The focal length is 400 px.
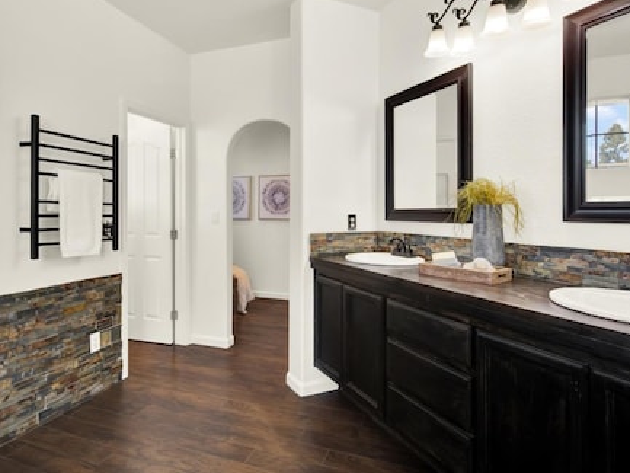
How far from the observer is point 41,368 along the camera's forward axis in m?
2.31

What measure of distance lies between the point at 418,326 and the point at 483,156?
3.28 ft

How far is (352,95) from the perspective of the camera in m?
2.84

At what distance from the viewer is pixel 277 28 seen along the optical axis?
312 cm

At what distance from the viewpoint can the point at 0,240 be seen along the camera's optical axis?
2035 millimetres

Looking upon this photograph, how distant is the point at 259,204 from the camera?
577cm

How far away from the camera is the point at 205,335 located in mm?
3680

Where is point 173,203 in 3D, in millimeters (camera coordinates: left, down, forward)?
(1314, -316, 3585)

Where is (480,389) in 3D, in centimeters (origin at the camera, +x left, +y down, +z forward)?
(-59, 54, 150)

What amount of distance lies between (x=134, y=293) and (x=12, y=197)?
6.07 ft

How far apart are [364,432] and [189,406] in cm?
111

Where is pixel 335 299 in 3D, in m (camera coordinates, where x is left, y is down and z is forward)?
(-0.12, 0.38, 2.51)

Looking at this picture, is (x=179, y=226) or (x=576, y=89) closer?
(x=576, y=89)

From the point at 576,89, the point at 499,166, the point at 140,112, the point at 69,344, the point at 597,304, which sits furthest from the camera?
the point at 140,112

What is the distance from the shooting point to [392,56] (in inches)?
109

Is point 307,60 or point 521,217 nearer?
point 521,217

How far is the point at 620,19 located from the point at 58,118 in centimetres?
289

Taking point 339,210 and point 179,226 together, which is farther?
point 179,226

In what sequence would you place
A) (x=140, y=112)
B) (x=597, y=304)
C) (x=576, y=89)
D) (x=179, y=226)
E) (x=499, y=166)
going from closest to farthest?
1. (x=597, y=304)
2. (x=576, y=89)
3. (x=499, y=166)
4. (x=140, y=112)
5. (x=179, y=226)

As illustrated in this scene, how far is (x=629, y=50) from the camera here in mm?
1544

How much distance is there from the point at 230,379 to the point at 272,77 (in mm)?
2465

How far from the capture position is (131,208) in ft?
12.2

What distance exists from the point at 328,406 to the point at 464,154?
5.81 ft
